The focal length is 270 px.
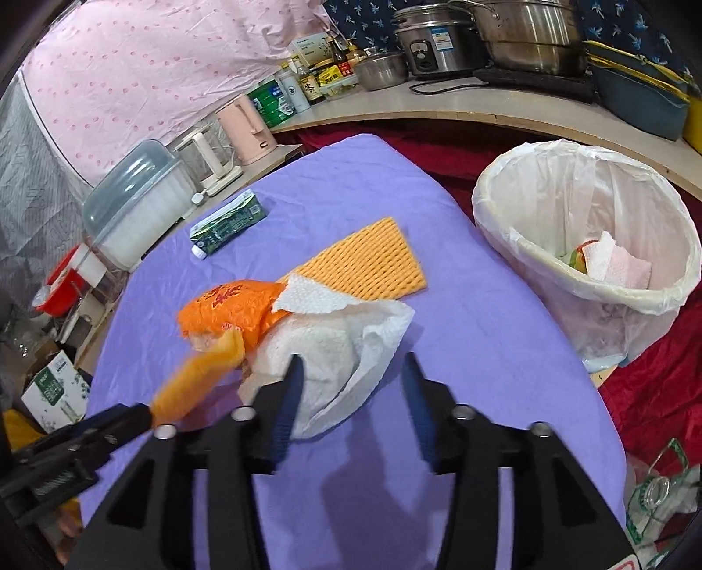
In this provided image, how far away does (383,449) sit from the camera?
0.144 m

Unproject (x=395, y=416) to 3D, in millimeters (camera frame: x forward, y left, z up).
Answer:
(154, -26, -75)

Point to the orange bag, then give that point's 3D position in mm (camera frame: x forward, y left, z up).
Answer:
(231, 307), at (202, 97, -10)

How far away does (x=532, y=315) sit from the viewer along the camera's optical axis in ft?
0.530

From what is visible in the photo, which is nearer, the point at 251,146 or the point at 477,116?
the point at 477,116

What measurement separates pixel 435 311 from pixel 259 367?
13.2 centimetres

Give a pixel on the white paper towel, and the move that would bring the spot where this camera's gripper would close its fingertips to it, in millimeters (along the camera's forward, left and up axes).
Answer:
(346,350), offset (40, 5, 1)

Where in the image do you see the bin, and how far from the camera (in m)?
[570,280], 0.136 m

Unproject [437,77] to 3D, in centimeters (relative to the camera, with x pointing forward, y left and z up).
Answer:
(56.9, -24.4, 62.7)

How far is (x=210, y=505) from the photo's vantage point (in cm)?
4.0

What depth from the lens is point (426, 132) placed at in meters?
0.523

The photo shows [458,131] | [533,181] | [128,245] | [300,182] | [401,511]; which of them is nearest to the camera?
[401,511]

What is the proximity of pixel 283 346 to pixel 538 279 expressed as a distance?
0.189 metres

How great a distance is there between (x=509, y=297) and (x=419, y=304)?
0.228ft

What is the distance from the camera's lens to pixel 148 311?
1.190 feet

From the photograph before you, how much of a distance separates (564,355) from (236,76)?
125.3cm

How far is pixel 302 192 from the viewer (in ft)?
1.314

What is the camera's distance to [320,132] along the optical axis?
726 millimetres

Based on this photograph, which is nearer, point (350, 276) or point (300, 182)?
point (350, 276)

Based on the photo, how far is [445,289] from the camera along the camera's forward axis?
20.1cm
